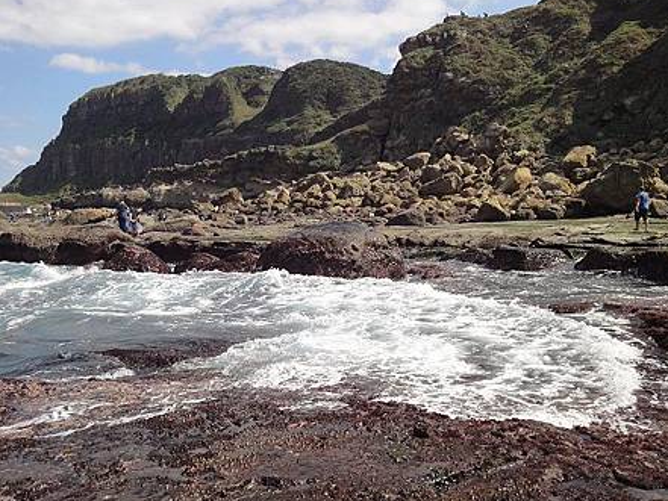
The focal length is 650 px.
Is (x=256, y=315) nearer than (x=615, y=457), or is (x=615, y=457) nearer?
(x=615, y=457)

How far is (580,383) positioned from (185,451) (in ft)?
18.2

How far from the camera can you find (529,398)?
878 centimetres

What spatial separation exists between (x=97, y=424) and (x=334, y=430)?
2904mm

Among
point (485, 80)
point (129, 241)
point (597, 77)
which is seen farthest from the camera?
point (485, 80)

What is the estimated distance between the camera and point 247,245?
2650 centimetres

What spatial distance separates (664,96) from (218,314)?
133 feet

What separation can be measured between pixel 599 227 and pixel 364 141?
163 feet

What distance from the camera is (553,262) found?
21216mm

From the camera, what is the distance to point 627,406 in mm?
8386

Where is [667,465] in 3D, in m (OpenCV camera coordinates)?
(3.19, 2.06, 6.48)

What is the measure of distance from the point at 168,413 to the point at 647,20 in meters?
61.3

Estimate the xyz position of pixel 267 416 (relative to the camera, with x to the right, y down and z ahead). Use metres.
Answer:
(-0.82, 2.03, 8.03)

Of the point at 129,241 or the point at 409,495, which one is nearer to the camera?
the point at 409,495

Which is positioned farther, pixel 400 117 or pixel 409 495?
pixel 400 117

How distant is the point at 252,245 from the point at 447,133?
34.5m

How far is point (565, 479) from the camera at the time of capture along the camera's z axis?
6205mm

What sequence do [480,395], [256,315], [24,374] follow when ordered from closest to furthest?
[480,395] < [24,374] < [256,315]

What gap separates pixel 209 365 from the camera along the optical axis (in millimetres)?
10840

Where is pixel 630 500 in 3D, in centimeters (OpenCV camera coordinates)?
(255, 215, 581)

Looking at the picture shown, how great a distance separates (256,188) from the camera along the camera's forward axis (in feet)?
236

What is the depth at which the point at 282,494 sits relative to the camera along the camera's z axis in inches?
232

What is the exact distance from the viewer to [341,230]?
22.4m
